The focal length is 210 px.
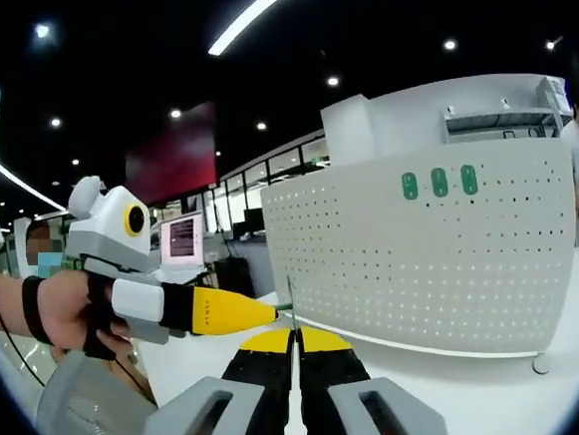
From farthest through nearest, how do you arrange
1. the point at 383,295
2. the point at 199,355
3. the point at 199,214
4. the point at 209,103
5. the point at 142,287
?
the point at 199,214 > the point at 209,103 > the point at 199,355 > the point at 383,295 > the point at 142,287

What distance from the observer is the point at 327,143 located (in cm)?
284.7

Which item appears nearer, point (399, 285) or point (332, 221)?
point (399, 285)

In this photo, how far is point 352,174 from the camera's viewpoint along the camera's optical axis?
1.239 feet

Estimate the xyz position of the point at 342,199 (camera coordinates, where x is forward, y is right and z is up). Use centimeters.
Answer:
(40.1, 10.3, 3.6)

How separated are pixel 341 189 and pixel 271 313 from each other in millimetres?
327

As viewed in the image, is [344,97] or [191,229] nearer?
[191,229]

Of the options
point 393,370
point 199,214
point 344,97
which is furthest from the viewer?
point 344,97

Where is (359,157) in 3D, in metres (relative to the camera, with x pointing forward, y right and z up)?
(2.534, 0.891, 0.786)

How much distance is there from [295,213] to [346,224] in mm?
139

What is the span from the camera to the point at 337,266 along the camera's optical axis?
0.425 metres

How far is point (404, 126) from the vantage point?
2261mm

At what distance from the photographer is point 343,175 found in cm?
39.2

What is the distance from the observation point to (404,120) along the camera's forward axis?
2.247m

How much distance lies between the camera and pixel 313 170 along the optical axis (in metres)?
3.946

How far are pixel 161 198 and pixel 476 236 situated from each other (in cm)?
96.9

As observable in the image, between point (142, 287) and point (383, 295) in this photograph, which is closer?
point (142, 287)

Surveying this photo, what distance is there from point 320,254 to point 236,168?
5.321m

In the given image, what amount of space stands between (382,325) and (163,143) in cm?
98.0

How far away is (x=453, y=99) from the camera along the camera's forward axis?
1698mm

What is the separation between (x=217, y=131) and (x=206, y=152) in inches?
3.39

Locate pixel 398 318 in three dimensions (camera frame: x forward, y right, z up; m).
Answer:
(0.330, 0.208, -0.191)

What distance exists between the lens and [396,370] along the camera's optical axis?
26.2cm
